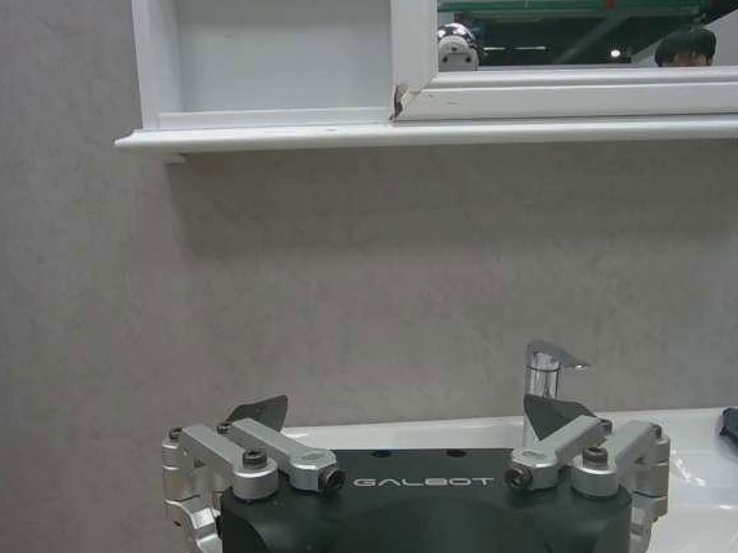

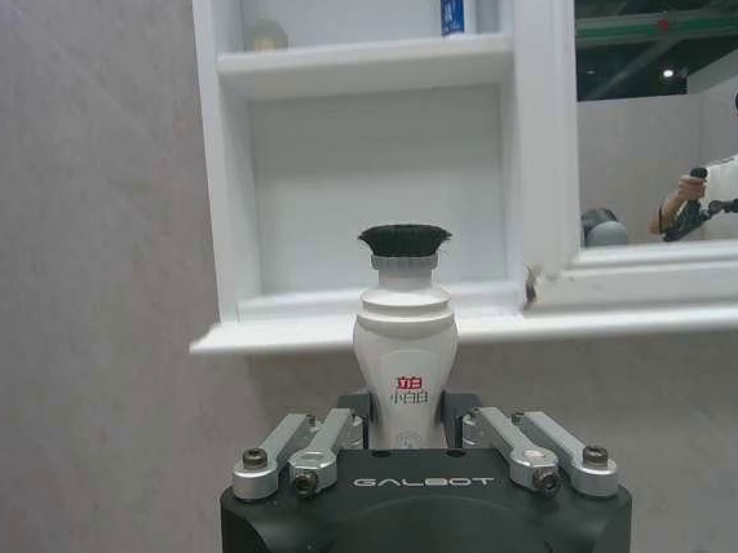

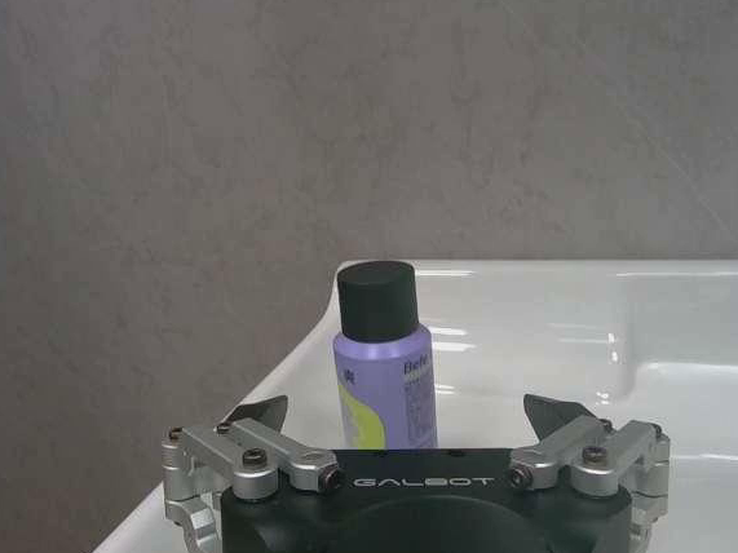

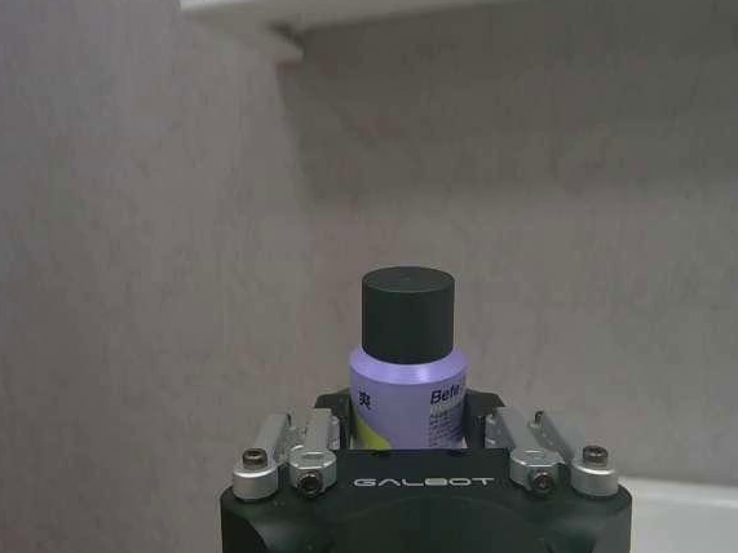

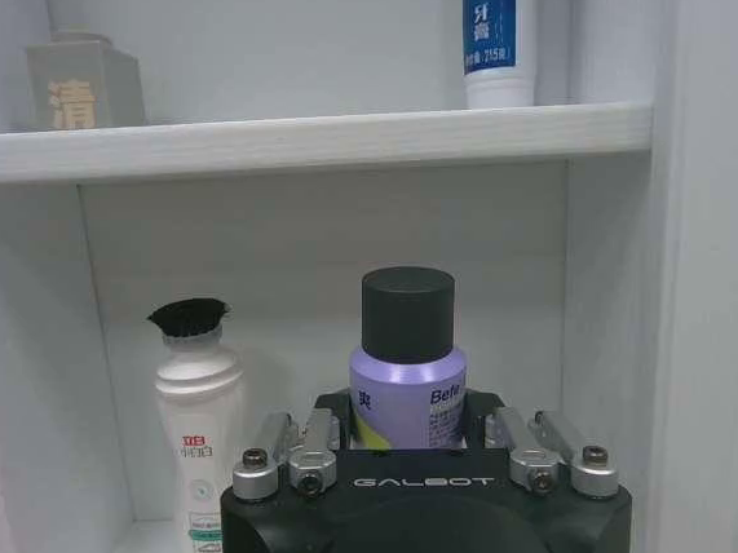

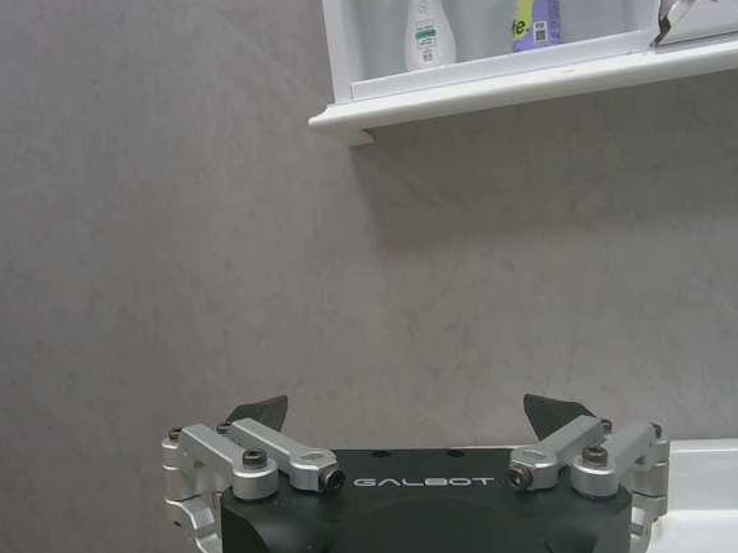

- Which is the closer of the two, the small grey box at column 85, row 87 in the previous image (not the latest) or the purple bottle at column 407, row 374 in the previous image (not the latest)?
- the purple bottle
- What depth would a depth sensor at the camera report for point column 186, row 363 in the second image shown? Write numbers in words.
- five hundred ninety-five millimetres
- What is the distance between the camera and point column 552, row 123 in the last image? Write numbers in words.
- five hundred twenty-eight millimetres
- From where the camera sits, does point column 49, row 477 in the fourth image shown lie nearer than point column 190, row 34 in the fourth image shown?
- no
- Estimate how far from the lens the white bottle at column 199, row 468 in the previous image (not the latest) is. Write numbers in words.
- two hundred twenty-three millimetres
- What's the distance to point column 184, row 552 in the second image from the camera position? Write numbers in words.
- six hundred fifteen millimetres
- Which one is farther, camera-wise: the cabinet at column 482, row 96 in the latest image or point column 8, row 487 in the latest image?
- point column 8, row 487 in the latest image
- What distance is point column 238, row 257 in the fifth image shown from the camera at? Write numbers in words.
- two hundred eighty-four millimetres
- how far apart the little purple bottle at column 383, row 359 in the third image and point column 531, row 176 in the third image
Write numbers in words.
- two hundred fifteen millimetres
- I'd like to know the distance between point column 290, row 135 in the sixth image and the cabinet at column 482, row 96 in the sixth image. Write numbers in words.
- two hundred fifty-three millimetres
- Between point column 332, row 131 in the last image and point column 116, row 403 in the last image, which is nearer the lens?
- point column 332, row 131 in the last image
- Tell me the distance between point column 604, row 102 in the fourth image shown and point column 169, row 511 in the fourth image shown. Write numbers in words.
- six hundred thirteen millimetres
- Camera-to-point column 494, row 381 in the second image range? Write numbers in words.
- five hundred sixty-eight millimetres
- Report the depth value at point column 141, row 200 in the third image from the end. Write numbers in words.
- five hundred twenty-seven millimetres
